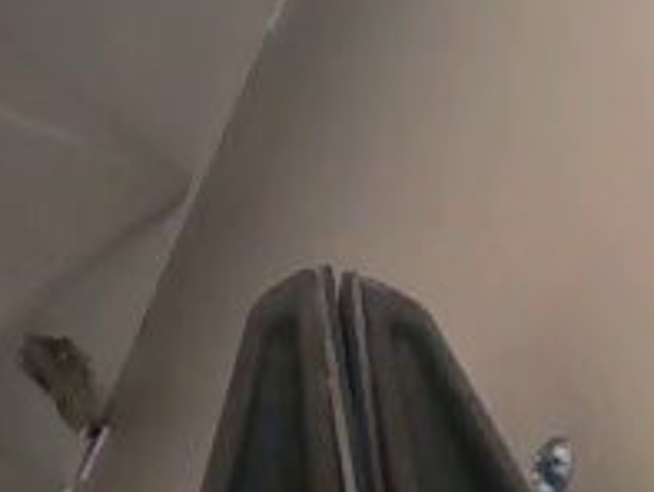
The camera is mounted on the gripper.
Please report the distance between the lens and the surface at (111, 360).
24.2in
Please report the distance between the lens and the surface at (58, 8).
20.9in
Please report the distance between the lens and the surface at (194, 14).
19.3in
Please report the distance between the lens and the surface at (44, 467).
27.4in
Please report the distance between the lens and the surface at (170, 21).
19.6in
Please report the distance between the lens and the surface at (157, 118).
20.7in
